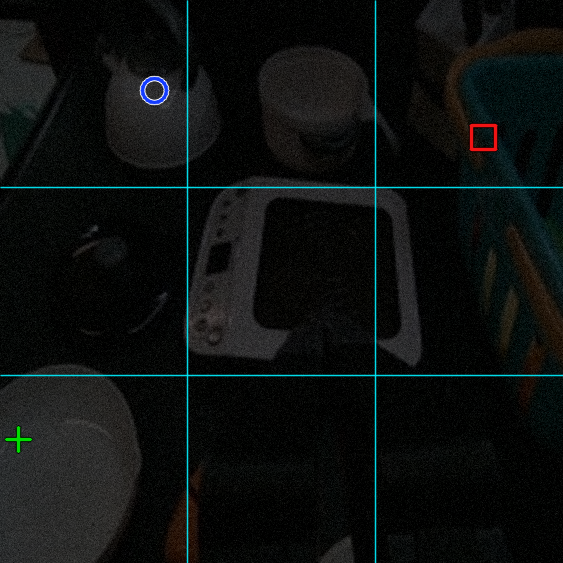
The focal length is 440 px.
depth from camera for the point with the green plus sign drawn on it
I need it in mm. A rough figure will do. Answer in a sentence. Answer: The point with the green plus sign drawn on it sits about 301 millimeters away.
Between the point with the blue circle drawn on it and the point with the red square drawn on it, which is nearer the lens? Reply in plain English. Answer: Should be the point with the red square drawn on it.
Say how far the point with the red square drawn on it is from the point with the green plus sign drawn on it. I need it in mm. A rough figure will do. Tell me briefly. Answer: Approximately 349 millimeters.
